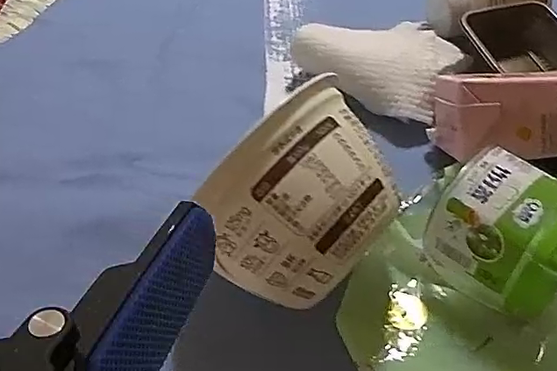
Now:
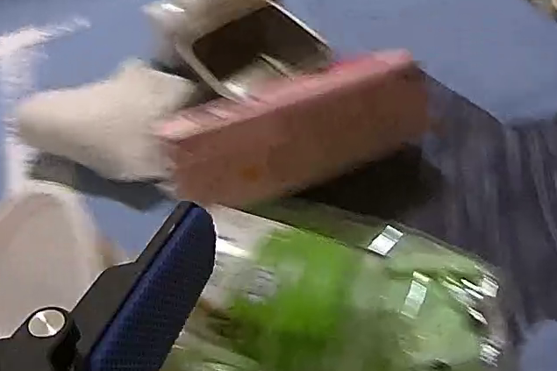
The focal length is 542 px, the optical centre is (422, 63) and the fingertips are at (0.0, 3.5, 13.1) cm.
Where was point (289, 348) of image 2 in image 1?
[528, 280]
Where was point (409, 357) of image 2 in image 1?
out of view
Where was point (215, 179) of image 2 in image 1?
[491, 129]
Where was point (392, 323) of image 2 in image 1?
out of view
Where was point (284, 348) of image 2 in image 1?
[524, 278]
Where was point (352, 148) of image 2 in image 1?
out of view
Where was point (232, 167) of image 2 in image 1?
[510, 123]
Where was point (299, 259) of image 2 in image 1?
out of view
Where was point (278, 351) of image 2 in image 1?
[517, 279]
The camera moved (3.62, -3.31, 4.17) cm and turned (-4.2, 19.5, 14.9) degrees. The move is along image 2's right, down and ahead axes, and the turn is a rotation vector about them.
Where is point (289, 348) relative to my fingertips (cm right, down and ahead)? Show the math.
In image 1: (528, 280)
Lens distortion: too large to triangulate
Estimated depth ≈ 15.7 cm
Right of the camera ≈ -4.4 cm
Down from the camera ≈ 9.4 cm
Offset = (right, down, depth) - fingertips = (-4.4, 9.4, 15.7) - (0.0, 3.5, 13.1) = (-4.4, 5.9, 2.6) cm
Between the fingers? no
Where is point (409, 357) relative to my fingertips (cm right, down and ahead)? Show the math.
In image 1: out of view, so can't triangulate
Estimated depth ≈ 17.8 cm
Right of the camera ≈ -0.5 cm
Down from the camera ≈ 10.8 cm
Offset = (right, down, depth) - fingertips = (-0.5, 10.8, 17.8) - (0.0, 3.5, 13.1) = (-0.5, 7.3, 4.7) cm
Between the fingers? no
